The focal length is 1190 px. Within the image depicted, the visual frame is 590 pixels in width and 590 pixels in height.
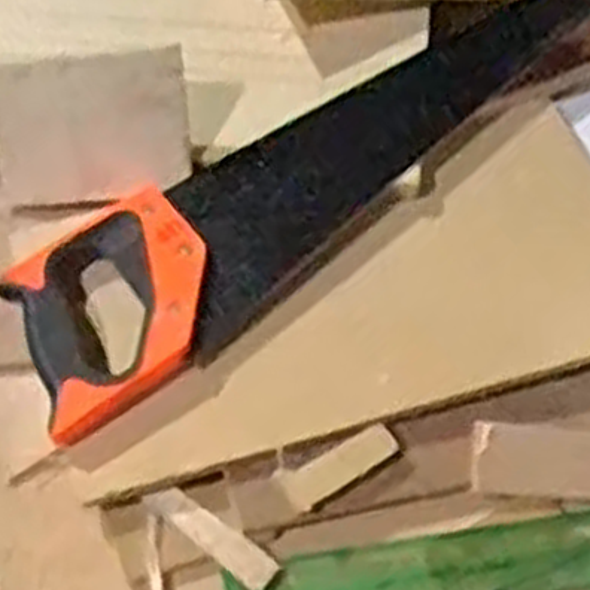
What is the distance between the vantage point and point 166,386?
706 mm

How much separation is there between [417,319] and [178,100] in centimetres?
20.3

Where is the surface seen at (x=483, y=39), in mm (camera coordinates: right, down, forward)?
(130, -178, 840)

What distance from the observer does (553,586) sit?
69.9 cm

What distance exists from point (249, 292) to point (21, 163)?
178mm

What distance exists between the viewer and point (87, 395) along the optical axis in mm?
687

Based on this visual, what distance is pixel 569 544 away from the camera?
2.334 ft

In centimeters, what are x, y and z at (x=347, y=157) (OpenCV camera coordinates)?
(3.4, -9.1, 78.6)

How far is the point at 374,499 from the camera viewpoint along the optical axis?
70.7cm

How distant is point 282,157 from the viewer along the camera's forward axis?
0.776 m

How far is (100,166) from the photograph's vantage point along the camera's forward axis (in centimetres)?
75.9

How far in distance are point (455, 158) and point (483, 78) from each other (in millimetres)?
71

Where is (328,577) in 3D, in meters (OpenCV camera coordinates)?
(0.018, 0.161, 0.690)

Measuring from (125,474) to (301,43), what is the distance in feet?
1.045

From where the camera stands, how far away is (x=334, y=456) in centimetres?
70.5

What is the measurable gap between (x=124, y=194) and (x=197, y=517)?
207mm

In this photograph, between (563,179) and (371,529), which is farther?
(563,179)

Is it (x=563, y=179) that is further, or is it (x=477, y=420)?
(x=563, y=179)

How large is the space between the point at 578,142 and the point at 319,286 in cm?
21.4

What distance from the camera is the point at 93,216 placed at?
744mm
